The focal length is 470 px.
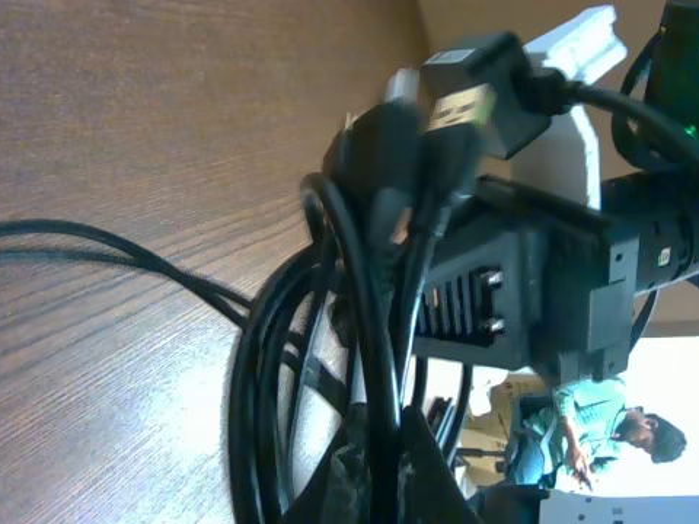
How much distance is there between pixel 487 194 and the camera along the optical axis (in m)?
0.201

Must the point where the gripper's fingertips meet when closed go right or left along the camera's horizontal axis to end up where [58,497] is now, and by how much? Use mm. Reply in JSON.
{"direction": "left", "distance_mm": 147}

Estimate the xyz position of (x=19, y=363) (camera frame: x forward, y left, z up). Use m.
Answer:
(0.234, 0.153, -0.047)

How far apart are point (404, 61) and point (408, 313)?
0.687 meters

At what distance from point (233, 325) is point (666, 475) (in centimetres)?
246.2

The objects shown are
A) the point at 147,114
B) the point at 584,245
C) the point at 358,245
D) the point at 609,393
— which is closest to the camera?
the point at 358,245

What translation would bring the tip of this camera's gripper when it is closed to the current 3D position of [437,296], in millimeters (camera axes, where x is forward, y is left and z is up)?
(89, -27, 20)

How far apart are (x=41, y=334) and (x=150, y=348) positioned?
2.37 inches

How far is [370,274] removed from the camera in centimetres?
9.9

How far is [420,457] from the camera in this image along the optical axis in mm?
70

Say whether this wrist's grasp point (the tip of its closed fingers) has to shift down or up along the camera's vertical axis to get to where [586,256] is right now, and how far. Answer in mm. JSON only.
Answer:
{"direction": "up", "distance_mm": 36}

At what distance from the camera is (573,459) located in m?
2.158

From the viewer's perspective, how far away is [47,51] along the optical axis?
0.869 ft

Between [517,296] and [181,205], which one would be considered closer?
[517,296]

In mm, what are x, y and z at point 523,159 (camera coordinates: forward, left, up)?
(189, -72, 42)

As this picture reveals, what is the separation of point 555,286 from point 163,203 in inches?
9.62

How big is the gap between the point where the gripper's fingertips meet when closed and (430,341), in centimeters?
9.4

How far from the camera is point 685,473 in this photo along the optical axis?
1999mm

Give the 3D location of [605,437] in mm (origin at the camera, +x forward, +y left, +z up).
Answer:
(2102, -1199, -825)

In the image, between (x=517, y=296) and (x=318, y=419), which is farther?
(x=318, y=419)

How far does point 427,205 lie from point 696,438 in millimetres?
2561

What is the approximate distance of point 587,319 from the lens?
6.54 inches

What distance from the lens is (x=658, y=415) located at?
202.5 centimetres

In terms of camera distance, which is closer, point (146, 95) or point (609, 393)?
point (146, 95)

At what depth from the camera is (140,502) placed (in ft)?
0.897

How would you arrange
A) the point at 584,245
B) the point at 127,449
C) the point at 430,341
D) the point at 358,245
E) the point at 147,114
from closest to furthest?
the point at 358,245
the point at 584,245
the point at 430,341
the point at 127,449
the point at 147,114

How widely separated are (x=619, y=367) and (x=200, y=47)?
1.135 feet
